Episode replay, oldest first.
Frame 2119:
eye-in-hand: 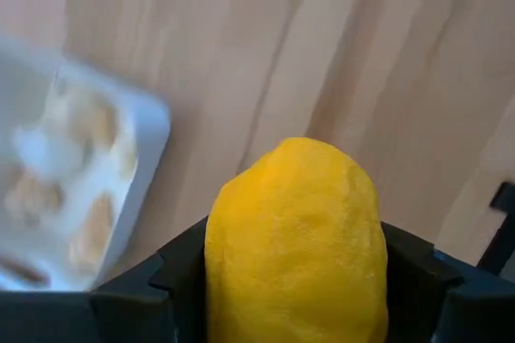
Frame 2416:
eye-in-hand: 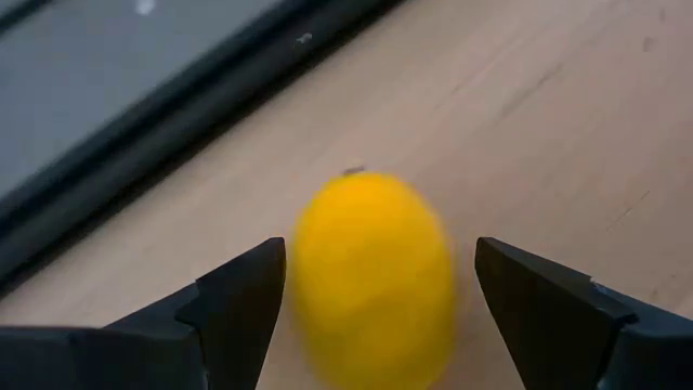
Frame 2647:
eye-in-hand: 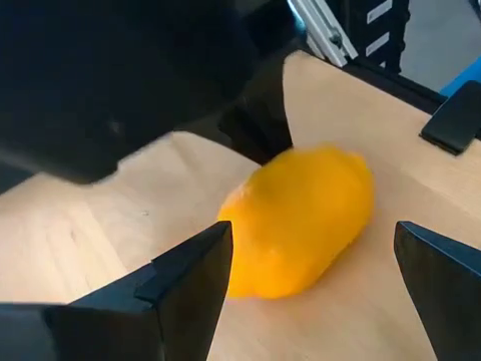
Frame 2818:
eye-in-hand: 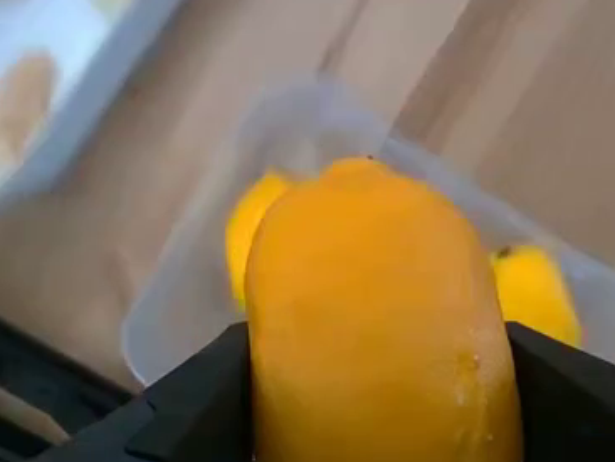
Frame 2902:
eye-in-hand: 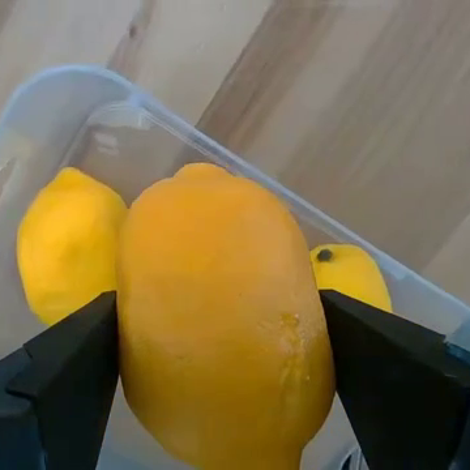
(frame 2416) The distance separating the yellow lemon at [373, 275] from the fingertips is 0.6 centimetres.
